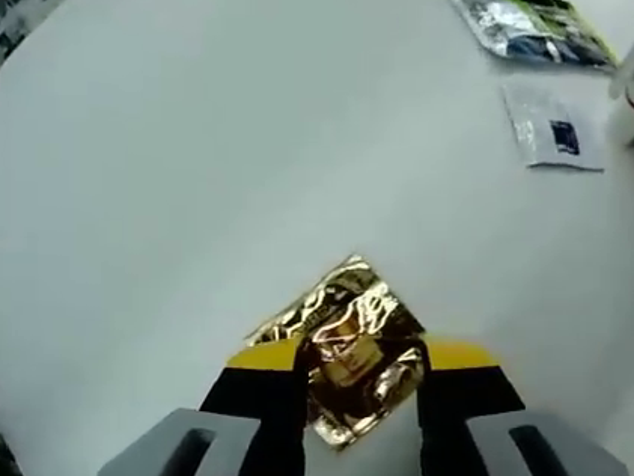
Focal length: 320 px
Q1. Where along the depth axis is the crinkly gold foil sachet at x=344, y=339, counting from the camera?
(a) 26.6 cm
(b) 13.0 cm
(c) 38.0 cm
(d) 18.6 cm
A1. (b) 13.0 cm

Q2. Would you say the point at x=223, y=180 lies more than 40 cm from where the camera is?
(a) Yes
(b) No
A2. (b) No

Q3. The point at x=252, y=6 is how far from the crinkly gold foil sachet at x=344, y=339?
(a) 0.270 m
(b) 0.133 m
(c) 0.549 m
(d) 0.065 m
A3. (a) 0.270 m

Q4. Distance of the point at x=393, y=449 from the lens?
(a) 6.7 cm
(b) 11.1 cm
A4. (b) 11.1 cm

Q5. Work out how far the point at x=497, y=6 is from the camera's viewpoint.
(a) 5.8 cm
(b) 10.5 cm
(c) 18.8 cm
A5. (c) 18.8 cm

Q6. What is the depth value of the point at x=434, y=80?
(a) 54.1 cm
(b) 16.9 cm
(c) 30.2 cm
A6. (b) 16.9 cm

